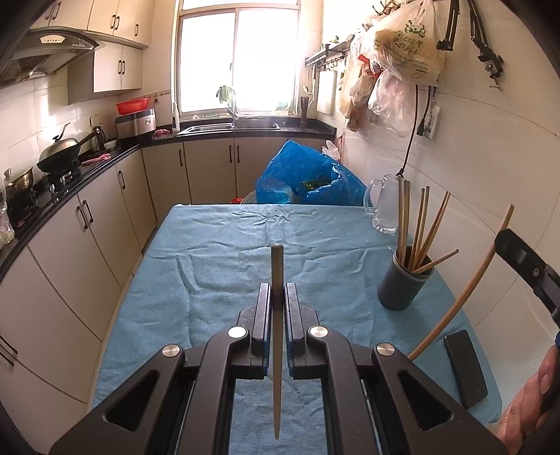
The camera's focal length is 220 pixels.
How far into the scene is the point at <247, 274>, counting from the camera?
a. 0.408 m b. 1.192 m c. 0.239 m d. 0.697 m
a
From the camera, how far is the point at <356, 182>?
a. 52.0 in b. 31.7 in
b
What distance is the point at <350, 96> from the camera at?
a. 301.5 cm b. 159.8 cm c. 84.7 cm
c
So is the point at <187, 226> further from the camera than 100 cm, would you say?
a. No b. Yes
a
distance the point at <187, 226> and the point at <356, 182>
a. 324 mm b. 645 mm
b
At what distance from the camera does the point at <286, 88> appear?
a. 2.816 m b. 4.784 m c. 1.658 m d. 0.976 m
c
